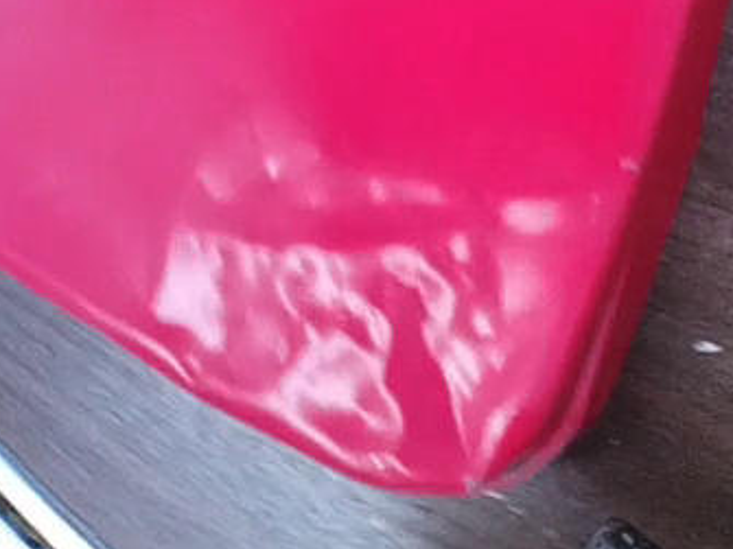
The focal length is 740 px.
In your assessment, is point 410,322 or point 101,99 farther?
point 101,99

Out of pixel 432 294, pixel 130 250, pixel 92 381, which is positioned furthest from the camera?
pixel 92 381

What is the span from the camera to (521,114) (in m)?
0.10

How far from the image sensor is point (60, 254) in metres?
0.12

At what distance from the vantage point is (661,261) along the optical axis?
0.15 meters

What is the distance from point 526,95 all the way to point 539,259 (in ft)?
0.07

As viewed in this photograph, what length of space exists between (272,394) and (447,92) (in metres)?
0.05

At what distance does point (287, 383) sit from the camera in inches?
4.02

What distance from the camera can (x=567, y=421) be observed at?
9.8 cm

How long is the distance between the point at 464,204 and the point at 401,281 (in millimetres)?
13

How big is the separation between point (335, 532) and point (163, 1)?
124 millimetres

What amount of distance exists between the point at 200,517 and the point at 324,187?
0.12 m

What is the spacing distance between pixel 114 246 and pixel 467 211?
6.0cm

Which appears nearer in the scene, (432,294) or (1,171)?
(432,294)

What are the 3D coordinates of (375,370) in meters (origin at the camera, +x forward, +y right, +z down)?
(0.097, 0.001, 0.013)

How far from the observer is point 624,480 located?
14.9cm

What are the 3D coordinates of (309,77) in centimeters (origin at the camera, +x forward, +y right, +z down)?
(10.9, -0.8, -3.0)

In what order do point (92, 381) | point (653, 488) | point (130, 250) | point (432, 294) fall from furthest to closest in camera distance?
point (92, 381), point (653, 488), point (130, 250), point (432, 294)

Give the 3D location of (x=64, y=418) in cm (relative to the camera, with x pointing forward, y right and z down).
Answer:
(20.7, -8.9, 4.5)

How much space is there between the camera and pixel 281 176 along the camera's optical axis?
0.11m

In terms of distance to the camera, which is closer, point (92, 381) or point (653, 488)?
point (653, 488)

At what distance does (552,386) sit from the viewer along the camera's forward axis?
0.295 ft

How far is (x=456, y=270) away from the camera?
0.312ft
